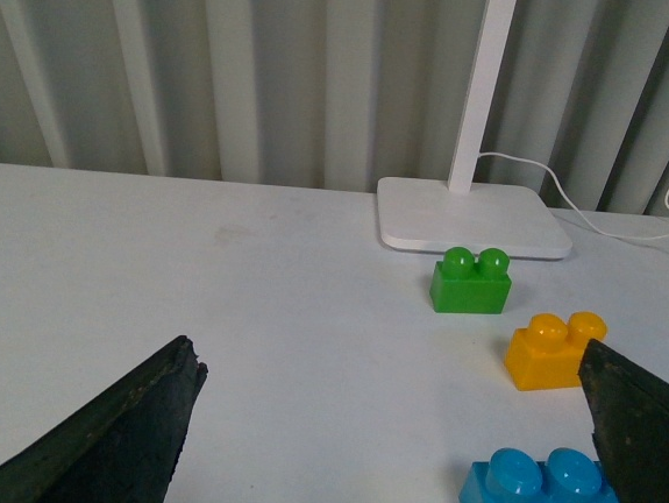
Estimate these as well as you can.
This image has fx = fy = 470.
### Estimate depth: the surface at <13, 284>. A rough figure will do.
About 43 cm.

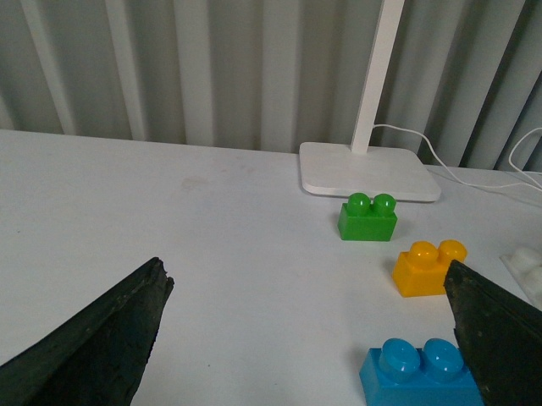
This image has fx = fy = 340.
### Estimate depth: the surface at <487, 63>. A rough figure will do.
About 56 cm.

